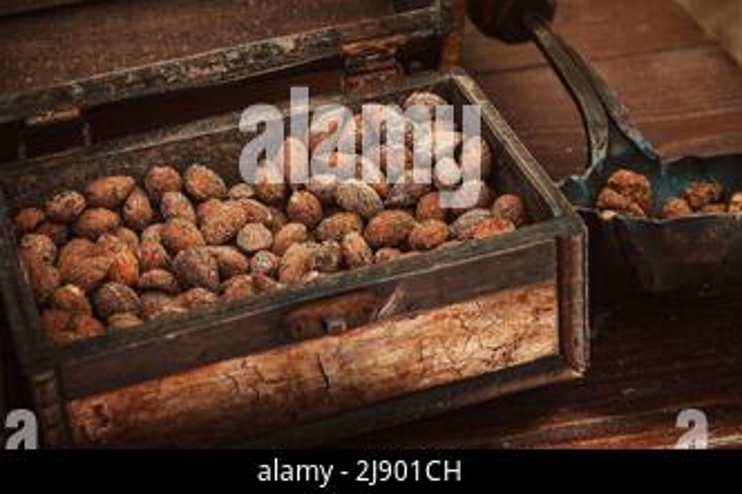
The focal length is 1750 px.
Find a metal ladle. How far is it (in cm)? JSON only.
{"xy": [626, 148], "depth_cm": 96.7}
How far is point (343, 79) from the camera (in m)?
1.004
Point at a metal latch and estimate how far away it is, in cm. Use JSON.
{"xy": [334, 316], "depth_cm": 82.8}
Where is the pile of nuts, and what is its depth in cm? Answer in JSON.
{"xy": [242, 231], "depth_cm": 92.6}
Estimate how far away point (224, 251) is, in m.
0.906
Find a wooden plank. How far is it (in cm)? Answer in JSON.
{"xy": [327, 372], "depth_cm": 84.9}
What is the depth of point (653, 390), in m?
0.921
